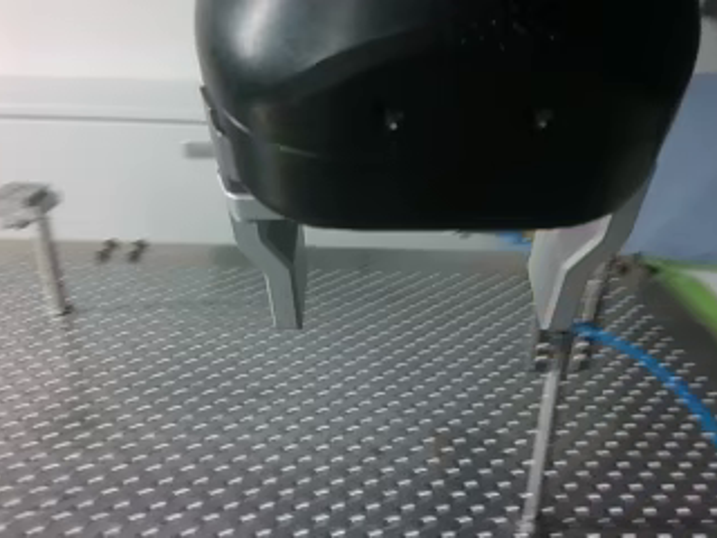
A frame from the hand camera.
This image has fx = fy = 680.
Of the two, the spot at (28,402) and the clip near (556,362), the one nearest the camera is the clip near (556,362).
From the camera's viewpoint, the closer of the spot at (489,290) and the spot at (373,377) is the spot at (373,377).
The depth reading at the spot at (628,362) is 54 cm.
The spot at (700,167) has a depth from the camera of 95 cm.
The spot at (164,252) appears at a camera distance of 71 cm.
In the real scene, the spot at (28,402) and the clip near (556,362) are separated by 35 cm, point to point.
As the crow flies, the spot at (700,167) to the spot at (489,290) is 49 cm.
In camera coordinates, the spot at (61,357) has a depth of 52 cm.
